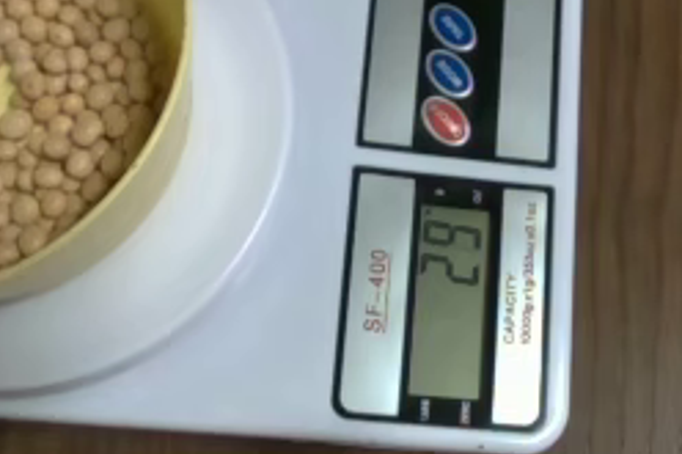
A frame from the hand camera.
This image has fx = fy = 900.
check: width of the display near (449, 295) < 0.03 meters?
Yes.
Sanity check: how long is the display near (449, 295) really, in m? Round it.
0.05
Now find how far the display near (449, 295) is from the white scale near (328, 301). In m, please. Round it.
0.03
